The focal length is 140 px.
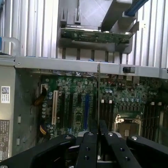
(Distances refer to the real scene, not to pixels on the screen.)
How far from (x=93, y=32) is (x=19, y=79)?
0.593 feet

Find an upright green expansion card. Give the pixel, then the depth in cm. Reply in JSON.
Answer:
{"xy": [94, 36], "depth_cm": 31.9}

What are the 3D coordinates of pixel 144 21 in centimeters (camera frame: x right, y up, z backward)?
(11.7, 12.0, -26.3)

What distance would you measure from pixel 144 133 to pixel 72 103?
0.22 m

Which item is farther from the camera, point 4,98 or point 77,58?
point 77,58

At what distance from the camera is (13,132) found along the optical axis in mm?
214

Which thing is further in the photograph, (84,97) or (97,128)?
(84,97)

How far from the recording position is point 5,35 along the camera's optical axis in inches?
14.27

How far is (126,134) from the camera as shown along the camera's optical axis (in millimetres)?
375

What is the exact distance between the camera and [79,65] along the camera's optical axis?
0.688 feet

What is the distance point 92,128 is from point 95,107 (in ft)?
0.80

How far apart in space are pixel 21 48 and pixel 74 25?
0.539 feet

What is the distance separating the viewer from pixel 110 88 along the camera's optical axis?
36.8 cm

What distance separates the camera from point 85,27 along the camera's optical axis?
11.76 inches

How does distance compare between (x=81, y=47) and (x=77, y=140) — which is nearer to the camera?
(x=77, y=140)

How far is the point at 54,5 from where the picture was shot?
0.37 meters

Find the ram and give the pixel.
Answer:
(98, 94)

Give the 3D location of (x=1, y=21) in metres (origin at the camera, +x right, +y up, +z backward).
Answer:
(-0.217, 0.164, -0.361)

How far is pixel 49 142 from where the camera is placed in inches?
3.72
